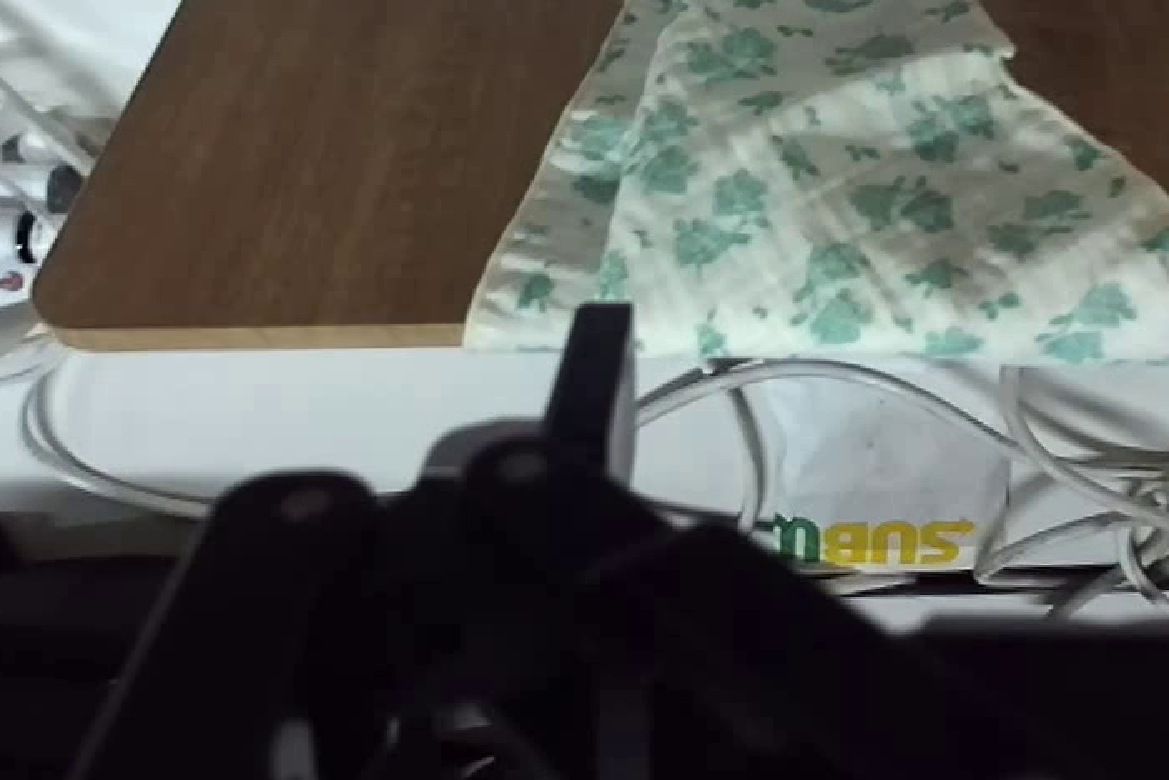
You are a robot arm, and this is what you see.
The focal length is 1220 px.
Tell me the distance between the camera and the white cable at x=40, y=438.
64 cm

